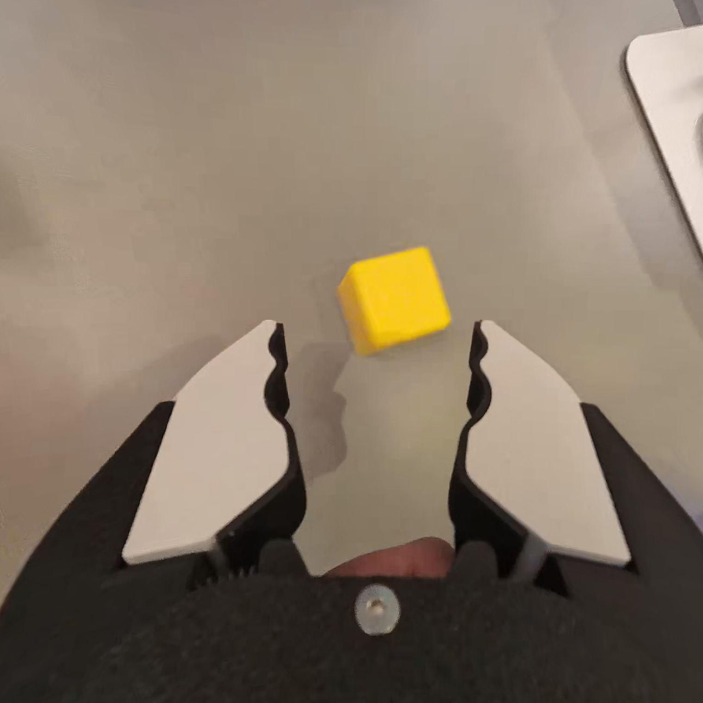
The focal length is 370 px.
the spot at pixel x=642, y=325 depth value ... 10.1 in
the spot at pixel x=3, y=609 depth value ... 2.2 in
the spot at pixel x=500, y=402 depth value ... 3.4 in
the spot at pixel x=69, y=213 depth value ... 7.6 in
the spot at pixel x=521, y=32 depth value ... 10.4 in
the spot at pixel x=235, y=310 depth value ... 8.0 in
